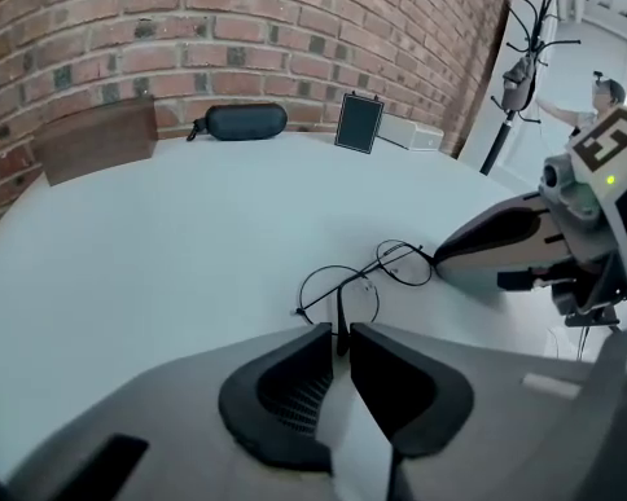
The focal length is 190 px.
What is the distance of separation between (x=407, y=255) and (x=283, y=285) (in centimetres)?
11.9

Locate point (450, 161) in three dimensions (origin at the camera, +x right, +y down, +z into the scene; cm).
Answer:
(47.8, -31.2, 54.3)

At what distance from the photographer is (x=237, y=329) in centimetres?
11.4

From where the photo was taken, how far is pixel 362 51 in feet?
1.235

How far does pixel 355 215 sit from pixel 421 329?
13.5cm

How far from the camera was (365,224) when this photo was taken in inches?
7.99

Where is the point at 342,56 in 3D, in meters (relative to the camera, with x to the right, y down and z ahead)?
(0.060, -0.518, 0.373)

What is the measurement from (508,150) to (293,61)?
1.351m

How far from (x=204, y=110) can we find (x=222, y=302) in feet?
1.421

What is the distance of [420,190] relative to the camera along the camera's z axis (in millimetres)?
294

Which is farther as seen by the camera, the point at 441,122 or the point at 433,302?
the point at 441,122

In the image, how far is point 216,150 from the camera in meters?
0.302

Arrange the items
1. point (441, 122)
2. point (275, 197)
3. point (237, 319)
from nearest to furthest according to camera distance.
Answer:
point (237, 319) < point (275, 197) < point (441, 122)

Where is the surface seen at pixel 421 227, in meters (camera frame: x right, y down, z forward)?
(0.131, -0.027, 0.214)

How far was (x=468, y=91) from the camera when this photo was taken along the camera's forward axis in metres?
0.686

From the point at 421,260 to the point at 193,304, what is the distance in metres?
0.191

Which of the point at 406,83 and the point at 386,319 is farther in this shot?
the point at 406,83

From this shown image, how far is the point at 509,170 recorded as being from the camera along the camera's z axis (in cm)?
81.1

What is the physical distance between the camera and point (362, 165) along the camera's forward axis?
0.338m

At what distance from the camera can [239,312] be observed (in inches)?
4.80

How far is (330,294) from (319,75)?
545 millimetres

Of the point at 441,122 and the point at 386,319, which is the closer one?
the point at 386,319

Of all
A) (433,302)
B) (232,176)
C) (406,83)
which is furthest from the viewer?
(406,83)
